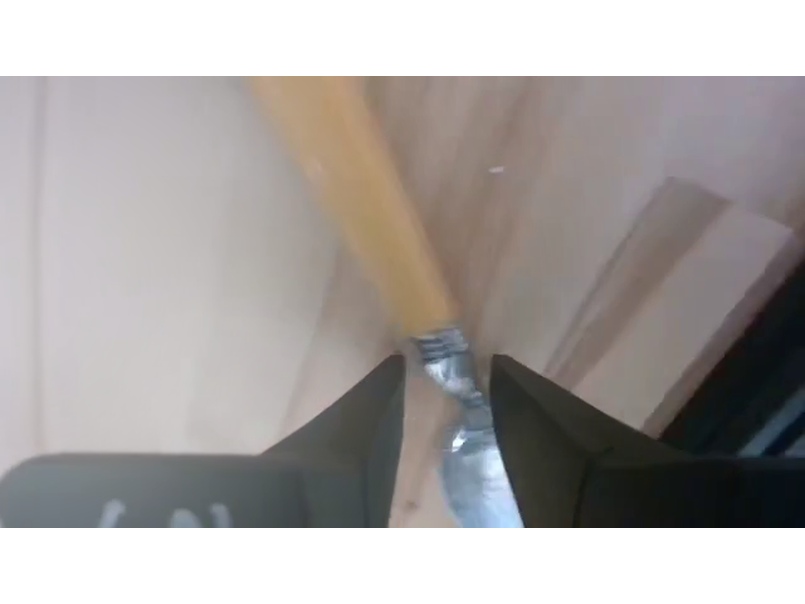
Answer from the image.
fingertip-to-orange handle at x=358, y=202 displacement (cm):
left by 2.0 / up by 4.6 / back by 0.9
